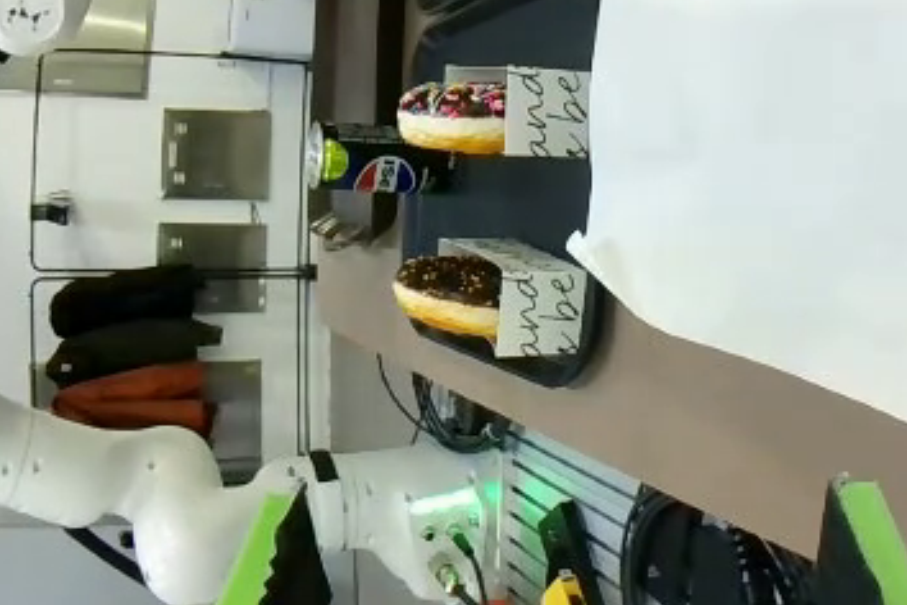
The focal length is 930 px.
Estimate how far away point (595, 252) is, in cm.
45.4
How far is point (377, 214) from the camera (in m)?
0.902
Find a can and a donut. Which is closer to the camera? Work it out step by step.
Can: pixel (349, 155), depth ≈ 70.3 cm
Donut: pixel (439, 116), depth ≈ 56.4 cm
Depths: 56.4 < 70.3
Closer: donut
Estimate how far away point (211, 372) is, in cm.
361.2
